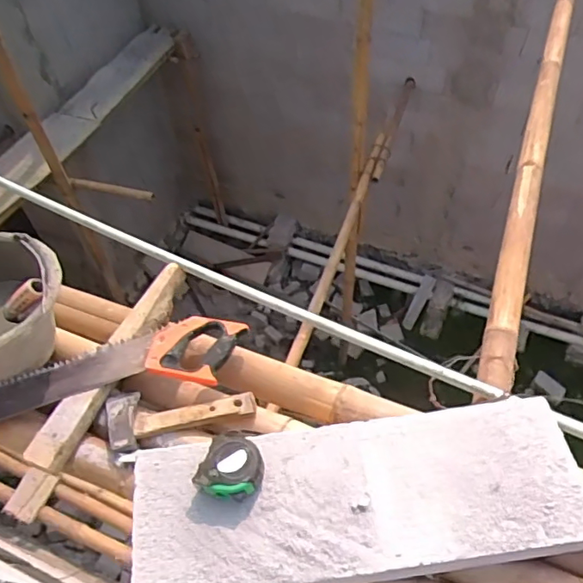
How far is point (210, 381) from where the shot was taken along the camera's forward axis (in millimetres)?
871

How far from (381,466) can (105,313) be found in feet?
1.87

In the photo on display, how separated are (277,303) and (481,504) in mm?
547

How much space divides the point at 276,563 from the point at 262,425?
0.759ft

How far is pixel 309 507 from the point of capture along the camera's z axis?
71.5cm

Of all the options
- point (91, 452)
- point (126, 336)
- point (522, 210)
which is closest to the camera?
point (91, 452)

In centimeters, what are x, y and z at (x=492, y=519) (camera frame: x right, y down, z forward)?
(25.6, 29.1, 70.2)

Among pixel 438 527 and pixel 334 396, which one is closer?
pixel 438 527

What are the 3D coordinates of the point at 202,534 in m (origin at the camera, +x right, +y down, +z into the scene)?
(-0.112, 0.307, 0.695)

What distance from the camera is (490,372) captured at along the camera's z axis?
3.206 feet

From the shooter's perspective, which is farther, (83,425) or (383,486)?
(83,425)

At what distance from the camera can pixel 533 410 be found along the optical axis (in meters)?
0.79

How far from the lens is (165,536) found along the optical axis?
69.7 cm

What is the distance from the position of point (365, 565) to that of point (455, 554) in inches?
4.38

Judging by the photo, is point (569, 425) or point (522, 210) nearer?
point (569, 425)

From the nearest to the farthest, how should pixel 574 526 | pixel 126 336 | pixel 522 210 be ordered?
1. pixel 574 526
2. pixel 126 336
3. pixel 522 210

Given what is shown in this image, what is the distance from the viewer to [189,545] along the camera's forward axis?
0.69 meters

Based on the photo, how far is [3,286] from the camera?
0.94 meters

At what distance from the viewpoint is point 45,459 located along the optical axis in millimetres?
804

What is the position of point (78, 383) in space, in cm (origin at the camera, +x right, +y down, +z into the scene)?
(-33.7, 14.5, 87.1)

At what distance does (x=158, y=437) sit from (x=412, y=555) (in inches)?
16.01

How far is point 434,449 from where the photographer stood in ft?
2.51

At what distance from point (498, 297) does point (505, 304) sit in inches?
0.92
